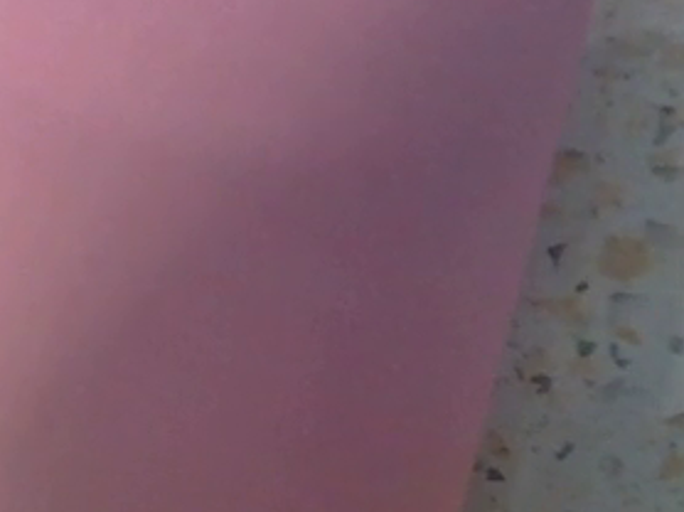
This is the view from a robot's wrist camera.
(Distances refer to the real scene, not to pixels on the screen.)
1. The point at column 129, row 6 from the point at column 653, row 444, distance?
approx. 2.6 inches
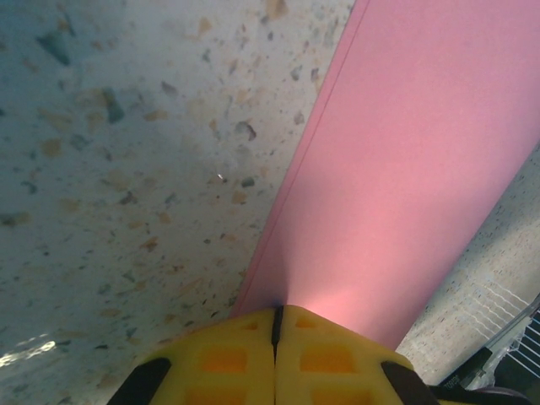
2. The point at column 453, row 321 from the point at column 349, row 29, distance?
approx. 9.5 inches
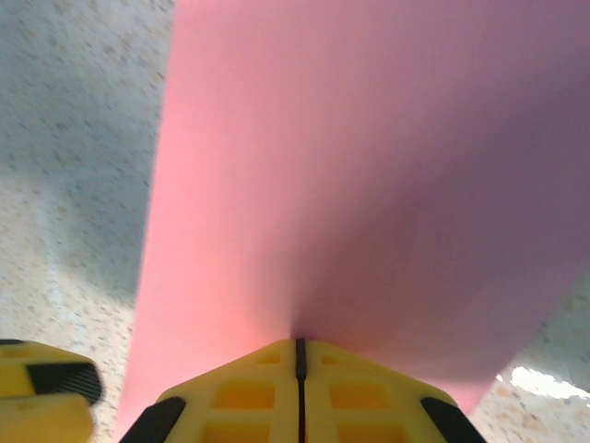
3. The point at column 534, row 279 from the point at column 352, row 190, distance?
approx. 2.0 inches
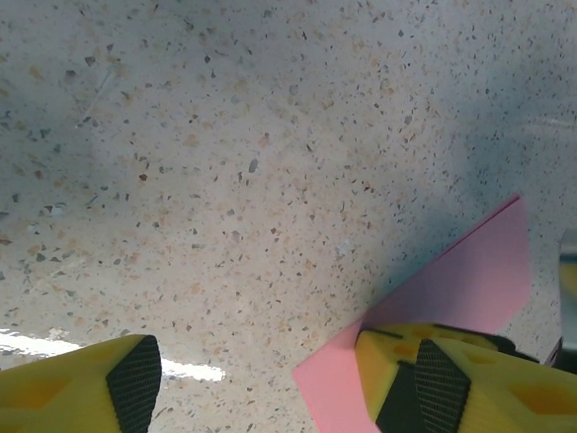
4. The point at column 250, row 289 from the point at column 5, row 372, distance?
approx. 3.9 inches
